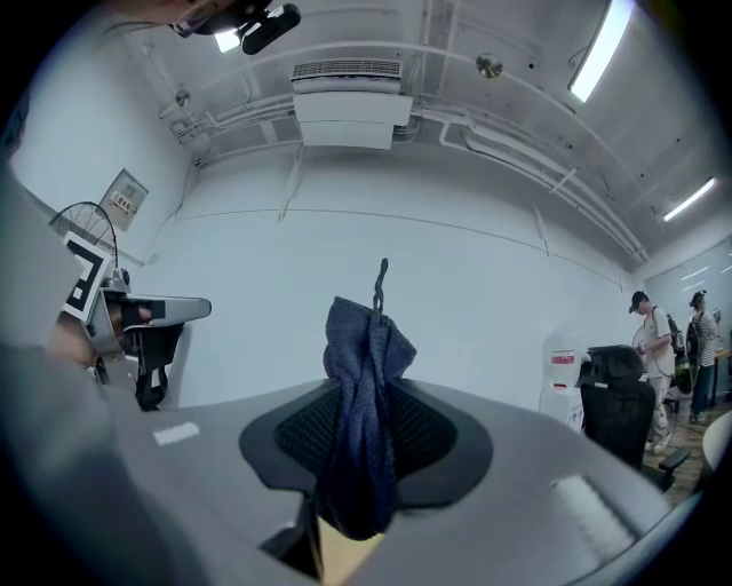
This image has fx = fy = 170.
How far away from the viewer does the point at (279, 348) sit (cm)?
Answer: 105.1 centimetres
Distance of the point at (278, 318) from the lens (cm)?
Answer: 110.4 centimetres
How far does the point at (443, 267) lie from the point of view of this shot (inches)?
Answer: 48.0 inches
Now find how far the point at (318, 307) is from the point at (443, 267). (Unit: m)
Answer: 0.945 metres
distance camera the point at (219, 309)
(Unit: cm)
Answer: 111.0 centimetres
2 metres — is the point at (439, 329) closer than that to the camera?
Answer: yes
